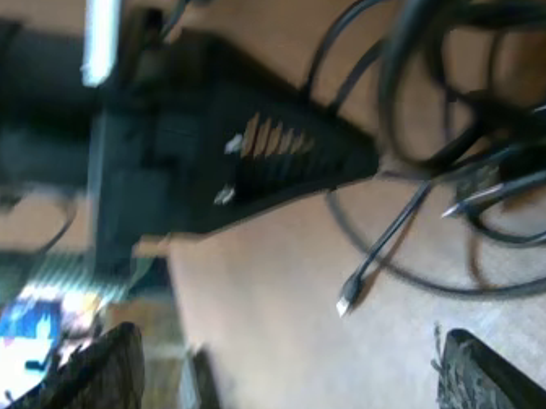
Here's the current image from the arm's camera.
Input: Is the pointing axis of your fingers within 5 centimeters of the small connector at (353, 288)?
Output: No
Input: how much further forward from the gripper tips to the small connector at (353, 288)
[cm]
Output: 15.5
